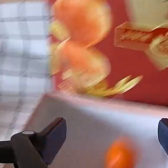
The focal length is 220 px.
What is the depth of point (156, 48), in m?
0.256
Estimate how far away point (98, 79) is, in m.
0.299
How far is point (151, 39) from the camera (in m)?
0.251
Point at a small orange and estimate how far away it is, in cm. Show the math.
Pixel: (119, 159)
Edges: (105, 157), (137, 157)
Size in the image = 137 - 105 = 32 px
Actual size ~ 4.0 cm
Depth = focal length * actual size / size in the image = 220 * 4.0 / 32 = 27.5 cm
